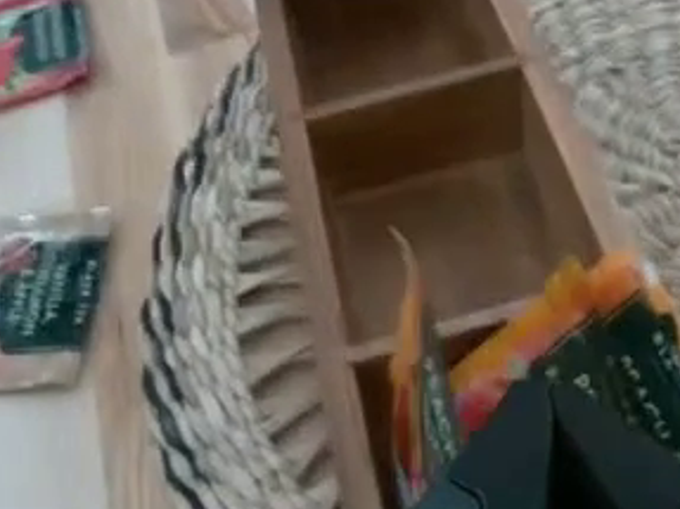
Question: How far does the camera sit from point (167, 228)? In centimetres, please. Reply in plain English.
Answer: The distance between the lens and point (167, 228) is 27.3 cm.

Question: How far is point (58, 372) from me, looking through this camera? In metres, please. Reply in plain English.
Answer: Looking through the camera, point (58, 372) is about 0.253 m away.

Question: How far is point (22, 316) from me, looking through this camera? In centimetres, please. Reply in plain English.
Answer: Looking through the camera, point (22, 316) is about 26.5 cm away.

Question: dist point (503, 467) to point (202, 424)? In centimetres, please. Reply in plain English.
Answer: Measured in 3D, the distance from point (503, 467) to point (202, 424) is 16.6 cm.

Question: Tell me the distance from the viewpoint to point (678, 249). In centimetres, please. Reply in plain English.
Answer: The distance between the lens and point (678, 249) is 22.4 cm.

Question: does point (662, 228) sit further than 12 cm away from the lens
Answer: yes

